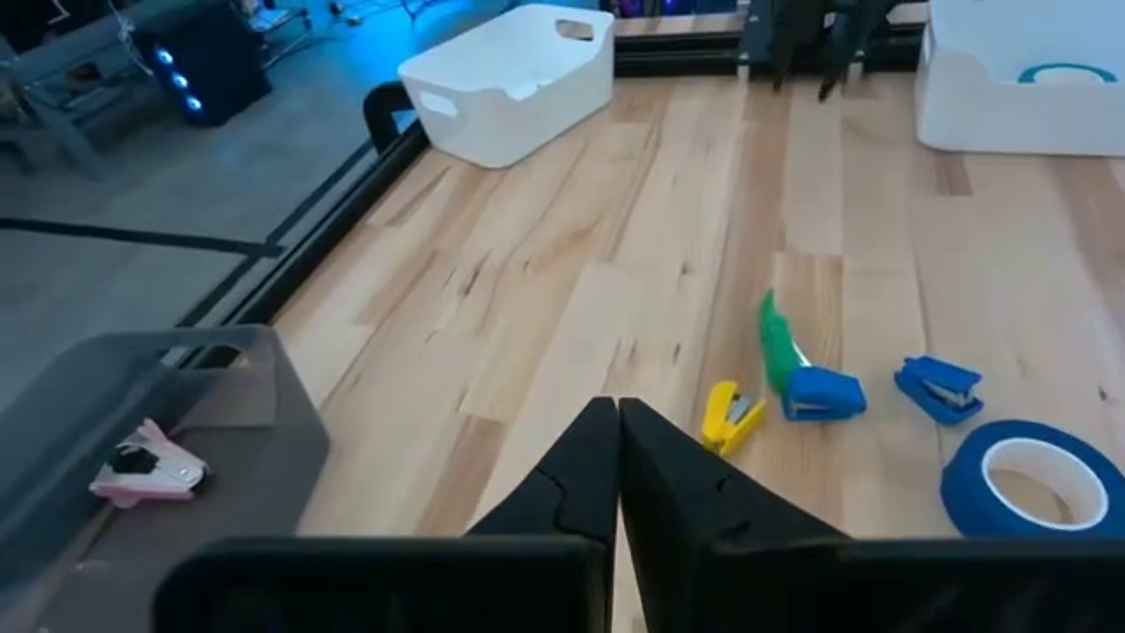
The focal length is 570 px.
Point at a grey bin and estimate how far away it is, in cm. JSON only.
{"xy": [92, 552], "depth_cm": 30.9}
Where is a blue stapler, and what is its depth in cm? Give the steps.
Position in the image: (939, 384)
Edges: (929, 416), (947, 363)
Apparent size = √((947 − 929)² + (416 − 363)²) = 56 px
Real size ≈ 2.9 cm
Depth = focal length × real size / apparent size = 570 × 2.9 / 56 = 29.5 cm
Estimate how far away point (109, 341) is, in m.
0.318
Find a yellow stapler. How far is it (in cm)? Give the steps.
Position in the image: (732, 419)
Edges: (707, 406), (749, 432)
Apparent size = √((749 − 707)² + (432 − 406)²) = 49 px
Real size ≈ 2.5 cm
Depth = focal length × real size / apparent size = 570 × 2.5 / 49 = 29.1 cm
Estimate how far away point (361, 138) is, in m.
2.662
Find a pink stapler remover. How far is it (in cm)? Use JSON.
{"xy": [150, 472], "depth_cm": 32.0}
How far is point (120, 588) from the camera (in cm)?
29.2
